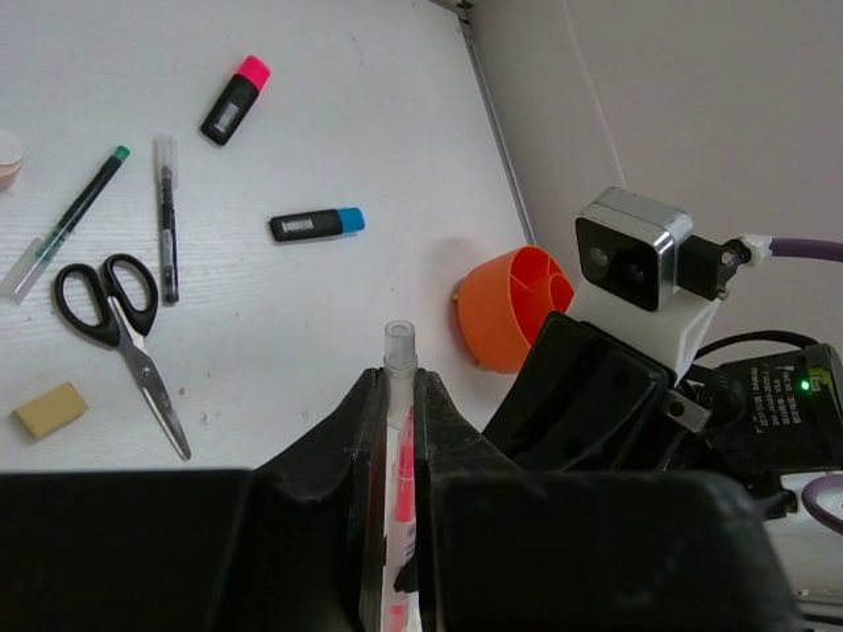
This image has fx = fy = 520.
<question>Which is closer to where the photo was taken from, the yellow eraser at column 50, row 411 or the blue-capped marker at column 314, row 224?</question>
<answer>the yellow eraser</answer>
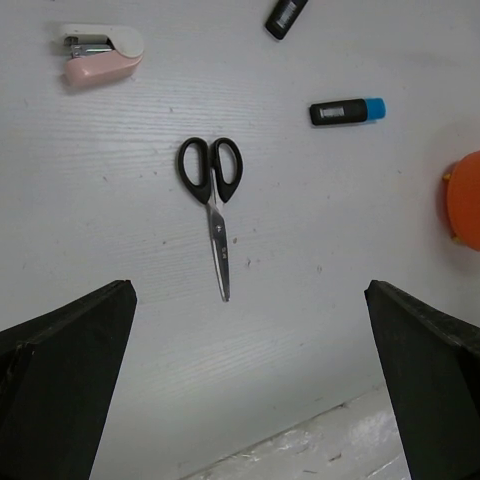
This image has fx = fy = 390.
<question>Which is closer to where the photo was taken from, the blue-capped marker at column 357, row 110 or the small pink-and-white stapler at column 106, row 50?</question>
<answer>the small pink-and-white stapler</answer>
